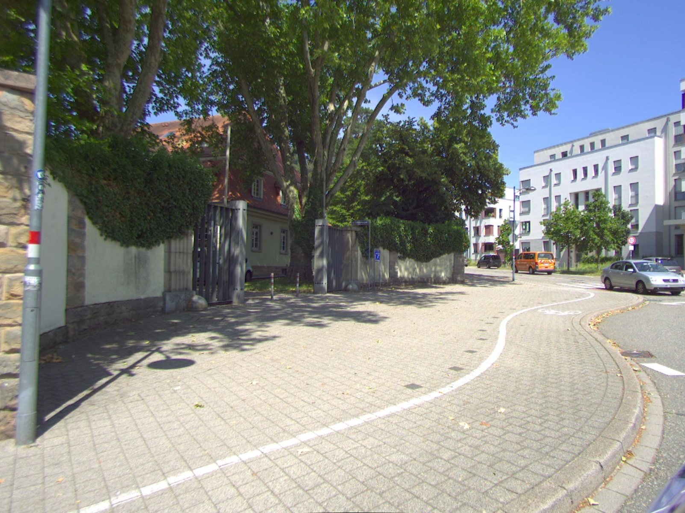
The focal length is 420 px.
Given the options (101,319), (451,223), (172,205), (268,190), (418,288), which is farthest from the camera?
(268,190)

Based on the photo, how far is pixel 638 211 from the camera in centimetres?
4555

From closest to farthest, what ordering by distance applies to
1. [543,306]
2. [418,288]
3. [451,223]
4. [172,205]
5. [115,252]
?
1. [115,252]
2. [172,205]
3. [543,306]
4. [418,288]
5. [451,223]

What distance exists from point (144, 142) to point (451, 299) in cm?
1040

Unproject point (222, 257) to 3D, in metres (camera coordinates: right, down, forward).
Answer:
(-3.50, 0.04, 12.62)

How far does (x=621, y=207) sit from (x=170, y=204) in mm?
45572

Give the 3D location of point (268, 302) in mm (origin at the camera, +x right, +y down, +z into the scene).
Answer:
(-2260, 1363, 13107)

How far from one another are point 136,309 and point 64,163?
3307 mm

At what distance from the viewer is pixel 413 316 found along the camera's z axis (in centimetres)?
1010

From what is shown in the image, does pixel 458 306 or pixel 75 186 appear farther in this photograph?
pixel 458 306

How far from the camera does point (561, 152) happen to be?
2193 inches

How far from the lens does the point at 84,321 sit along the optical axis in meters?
7.38

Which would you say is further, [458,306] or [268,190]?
[268,190]

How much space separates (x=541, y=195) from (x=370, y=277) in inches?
1760

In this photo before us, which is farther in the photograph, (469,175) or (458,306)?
(469,175)

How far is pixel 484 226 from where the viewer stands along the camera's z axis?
7086cm

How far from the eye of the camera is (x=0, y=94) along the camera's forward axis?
11.4 ft

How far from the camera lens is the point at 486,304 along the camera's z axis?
12.8 meters

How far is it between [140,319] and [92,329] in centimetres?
141

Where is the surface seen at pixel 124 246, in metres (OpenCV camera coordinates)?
(-4.47, -0.20, 8.90)

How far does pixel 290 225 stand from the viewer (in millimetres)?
21624

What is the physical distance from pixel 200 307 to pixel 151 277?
1409 mm

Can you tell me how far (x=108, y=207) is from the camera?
820 cm
